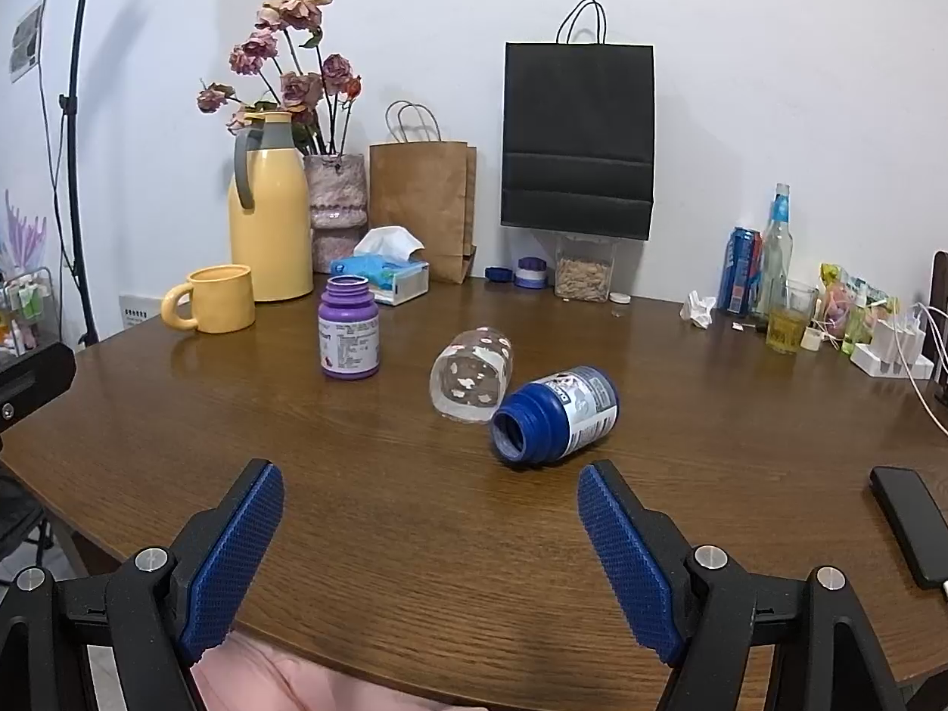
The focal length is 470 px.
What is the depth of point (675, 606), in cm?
6.4
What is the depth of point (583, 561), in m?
0.25
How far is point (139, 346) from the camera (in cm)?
53.6
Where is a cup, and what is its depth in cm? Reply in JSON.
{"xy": [793, 307], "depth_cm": 58.7}
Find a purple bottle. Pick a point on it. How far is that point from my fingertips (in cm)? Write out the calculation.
Where the fingertips would meet: pixel (435, 465), depth ≈ 12.9 cm
Purple bottle: pixel (347, 304), depth ≈ 44.6 cm
Ahead = object depth - fingertip depth = 44.6 - 12.9 = 31.7 cm
Right of the fingertips ≈ -8.2 cm
Down from the fingertips ≈ -6.8 cm
Total distance = √(ahead² + right² + down²) = √(31.7² + (-8.2)² + (-6.8)²) = 33.4 cm
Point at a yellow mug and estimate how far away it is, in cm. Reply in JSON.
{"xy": [221, 290], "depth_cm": 57.0}
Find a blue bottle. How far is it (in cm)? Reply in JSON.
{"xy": [553, 417], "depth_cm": 32.1}
